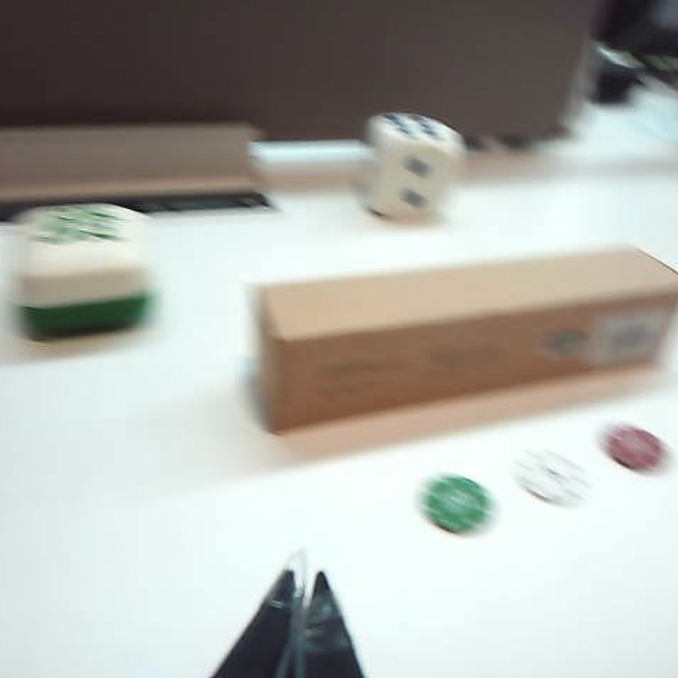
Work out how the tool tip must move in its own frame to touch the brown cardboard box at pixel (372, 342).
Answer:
right: 1.2 cm / down: 9.8 cm / forward: 25.4 cm
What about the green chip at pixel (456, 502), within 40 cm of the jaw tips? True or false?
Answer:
true
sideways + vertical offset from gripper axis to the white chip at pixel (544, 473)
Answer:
right: 11.1 cm / down: 16.6 cm
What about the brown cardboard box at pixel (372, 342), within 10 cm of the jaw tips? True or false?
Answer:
false
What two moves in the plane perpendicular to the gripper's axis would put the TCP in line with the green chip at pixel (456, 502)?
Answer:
right: 5.7 cm / down: 16.4 cm
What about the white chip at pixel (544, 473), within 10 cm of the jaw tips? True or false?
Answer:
false
